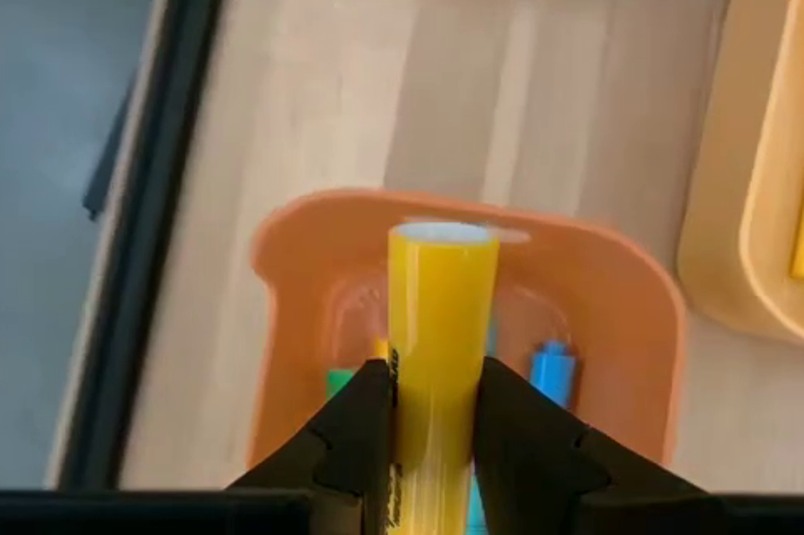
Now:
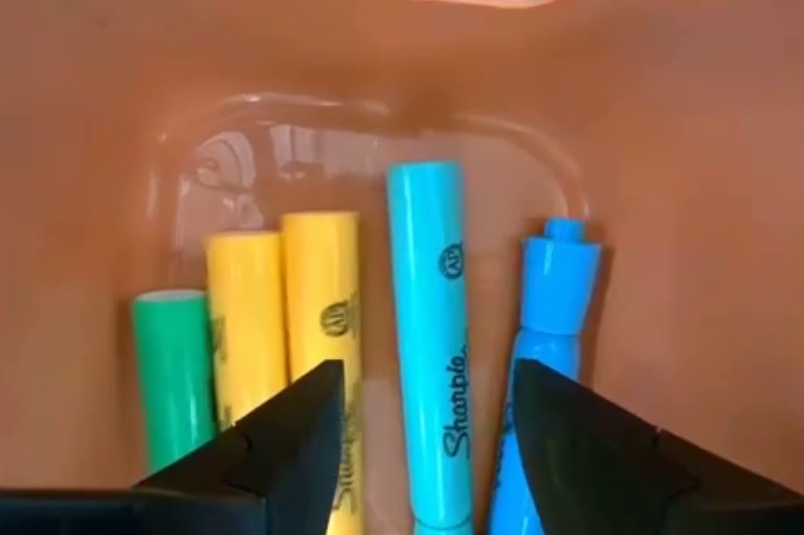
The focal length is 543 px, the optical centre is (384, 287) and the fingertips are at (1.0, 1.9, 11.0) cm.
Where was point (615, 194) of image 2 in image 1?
[583, 333]
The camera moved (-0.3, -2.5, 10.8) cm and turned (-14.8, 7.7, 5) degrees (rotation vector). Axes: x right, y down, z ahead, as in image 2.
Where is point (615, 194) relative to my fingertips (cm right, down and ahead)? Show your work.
Same point in image 1: (583, 333)
Lens distortion: small
With the camera's turn undone = (583, 333) rotated by (14.8, -7.7, -5) degrees = (503, 178)
Parallax in x = 503 - 615 = -112 px
Pixels from centre = 503 - 384 = 119 px
Depth = (focal length * move right - pixels from centre * move ahead) / parallax = (543 * (-0.3) - 119 * 10.8) / (-112) = (-162.9 - 1285.2) / (-112) = -1448.1 / (-112) = 12.9 cm
Right of the camera = (x - centre x) * depth / focal length = (615 - 384) * 12.9 / 543 = 5.5 cm
Down from the camera = (y - centre y) * depth / focal length = (194 - 287) * 12.9 / 543 = -2.2 cm
Offset = (right, down, depth) - fingertips = (5.5, -2.2, 12.9) - (1.0, 1.9, 11.0) = (4.5, -4.1, 1.9) cm
If I closed now, would that point be between the fingertips? no
